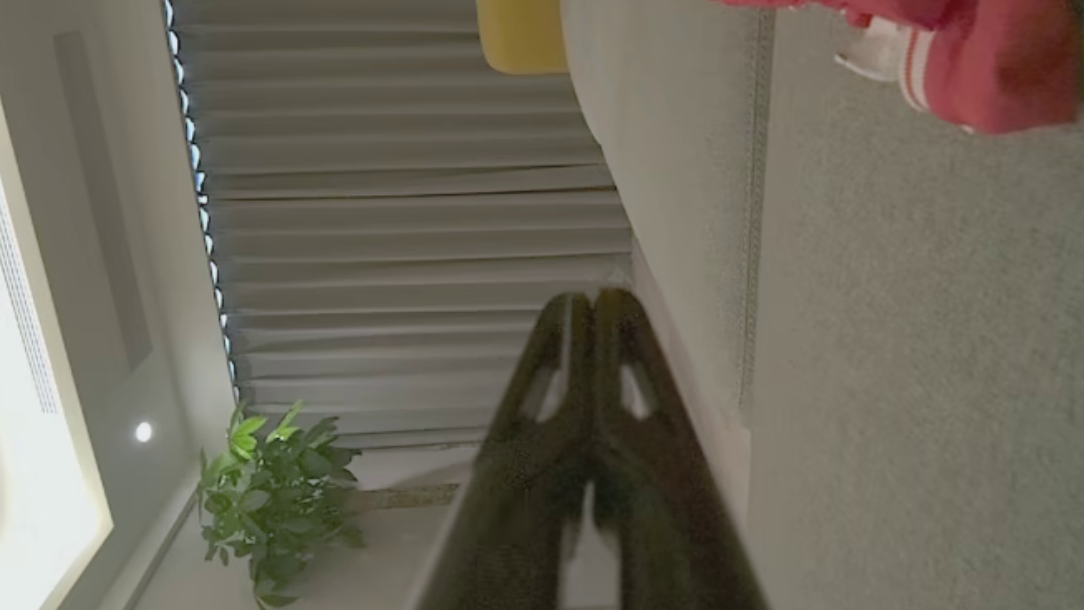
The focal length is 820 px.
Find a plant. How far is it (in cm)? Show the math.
Location: (277, 481)
Edge pixels: (275, 424), (285, 603)
Size in pixels = √((285 - 275)² + (603 - 424)²) = 179 px
Actual size ≈ 73.7 cm
Distance from the camera = focal length · actual size / size in pixels = 820 · 73.7 / 179 = 337.6 cm
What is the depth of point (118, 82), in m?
3.59
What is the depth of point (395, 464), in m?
4.17
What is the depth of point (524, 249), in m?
3.96
